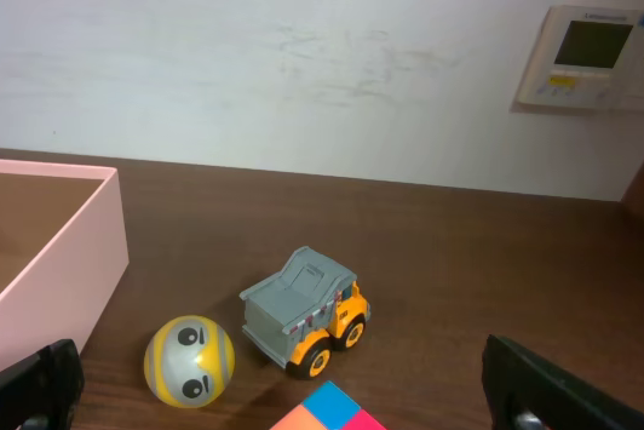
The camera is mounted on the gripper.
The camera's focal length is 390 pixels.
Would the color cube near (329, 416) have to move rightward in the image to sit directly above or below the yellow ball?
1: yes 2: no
2
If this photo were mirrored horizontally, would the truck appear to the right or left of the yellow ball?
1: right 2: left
2
